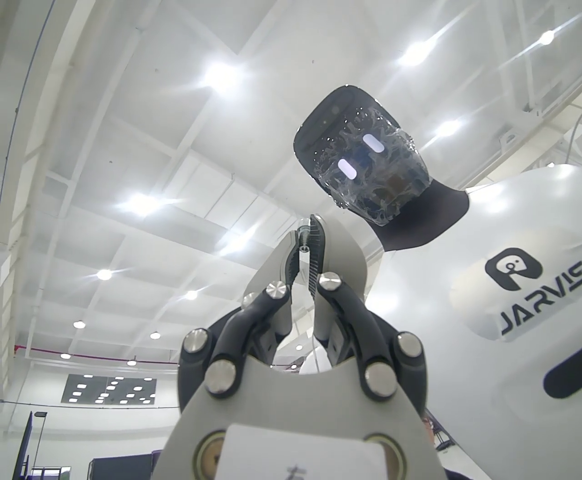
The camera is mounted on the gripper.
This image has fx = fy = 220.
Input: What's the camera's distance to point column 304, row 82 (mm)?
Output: 3235mm.
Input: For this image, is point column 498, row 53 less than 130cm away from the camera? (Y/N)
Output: N.
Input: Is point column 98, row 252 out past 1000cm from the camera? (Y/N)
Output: N.
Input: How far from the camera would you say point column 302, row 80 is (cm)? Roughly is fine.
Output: 322cm.
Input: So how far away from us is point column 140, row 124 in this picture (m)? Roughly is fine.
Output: 3.31m.
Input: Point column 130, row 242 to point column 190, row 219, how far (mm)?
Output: 1250mm.
